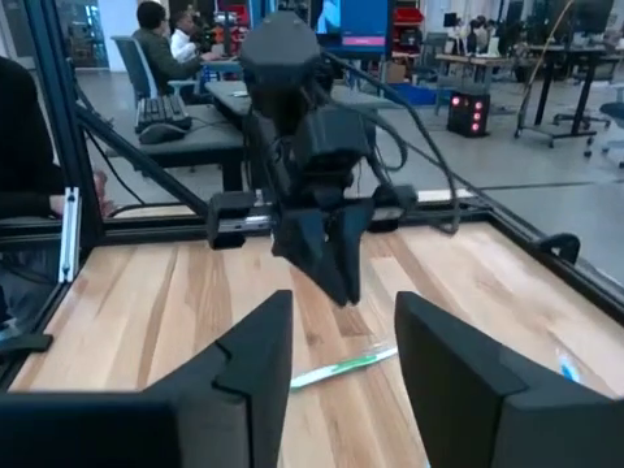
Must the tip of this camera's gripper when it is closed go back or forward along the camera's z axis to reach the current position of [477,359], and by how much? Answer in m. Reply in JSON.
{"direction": "back", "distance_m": 0.040}

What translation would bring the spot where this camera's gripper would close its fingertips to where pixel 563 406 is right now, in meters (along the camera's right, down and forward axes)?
(0.020, 0.001, -0.061)

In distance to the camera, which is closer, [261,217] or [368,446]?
[261,217]

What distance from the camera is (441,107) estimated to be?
18.693 ft

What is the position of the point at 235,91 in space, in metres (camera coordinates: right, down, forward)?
(-0.245, -0.457, 1.352)

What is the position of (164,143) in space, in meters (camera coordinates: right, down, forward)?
(-0.378, -0.231, 1.073)

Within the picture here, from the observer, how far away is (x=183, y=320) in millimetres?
540

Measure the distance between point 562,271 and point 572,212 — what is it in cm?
287.6

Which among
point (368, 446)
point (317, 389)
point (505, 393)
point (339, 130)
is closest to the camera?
point (505, 393)

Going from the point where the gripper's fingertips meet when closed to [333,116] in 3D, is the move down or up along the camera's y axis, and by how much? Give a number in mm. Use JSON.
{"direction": "up", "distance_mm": 107}

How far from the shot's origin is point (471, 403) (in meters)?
0.067

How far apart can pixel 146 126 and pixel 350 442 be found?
1007mm

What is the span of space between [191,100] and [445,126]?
4.283 metres

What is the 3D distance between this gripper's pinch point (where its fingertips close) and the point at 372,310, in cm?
47.2

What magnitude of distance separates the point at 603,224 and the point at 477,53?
9.936 feet

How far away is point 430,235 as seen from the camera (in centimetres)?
77.2

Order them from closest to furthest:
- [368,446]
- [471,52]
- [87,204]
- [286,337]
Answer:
[286,337]
[368,446]
[87,204]
[471,52]

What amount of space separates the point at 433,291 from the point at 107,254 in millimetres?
521

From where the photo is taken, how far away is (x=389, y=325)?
0.540 meters

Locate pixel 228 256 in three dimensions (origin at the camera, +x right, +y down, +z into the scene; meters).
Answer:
(-0.137, 0.037, 0.689)

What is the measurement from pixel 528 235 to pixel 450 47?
5.316 m

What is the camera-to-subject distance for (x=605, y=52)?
173.90 inches

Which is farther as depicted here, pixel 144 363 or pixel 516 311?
pixel 516 311

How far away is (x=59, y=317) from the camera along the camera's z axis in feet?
1.757

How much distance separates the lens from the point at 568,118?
4930 mm

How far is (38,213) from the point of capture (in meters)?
0.763
